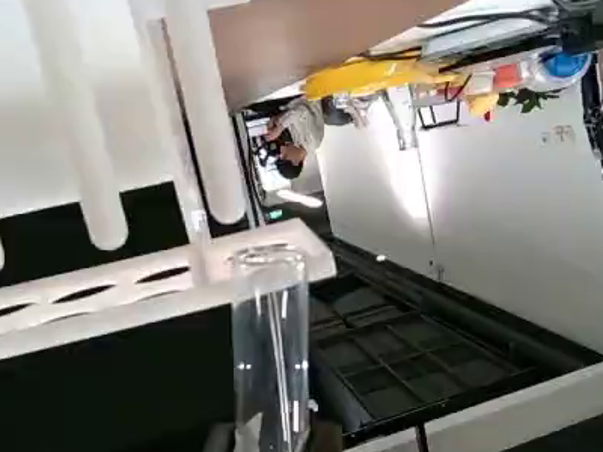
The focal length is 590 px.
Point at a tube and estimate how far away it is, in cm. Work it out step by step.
Position in the image: (270, 302)
Endpoints: (237, 431), (306, 431)
Size in the image = 306 − 237 = 69 px
Physical size ≈ 1.6 cm
Depth = focal length × physical size ÷ size in the image = 590 × 1.6 ÷ 69 = 13.7 cm
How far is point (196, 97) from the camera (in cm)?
13.0
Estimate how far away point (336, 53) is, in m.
0.539
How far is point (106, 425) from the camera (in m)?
1.384
